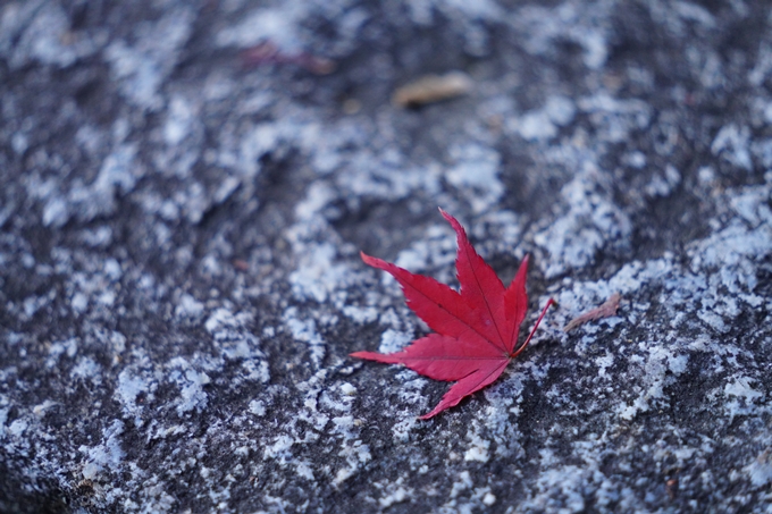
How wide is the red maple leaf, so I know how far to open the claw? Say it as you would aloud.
four centimetres

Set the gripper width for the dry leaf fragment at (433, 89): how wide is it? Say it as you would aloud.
one centimetre

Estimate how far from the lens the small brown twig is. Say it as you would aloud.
nineteen centimetres

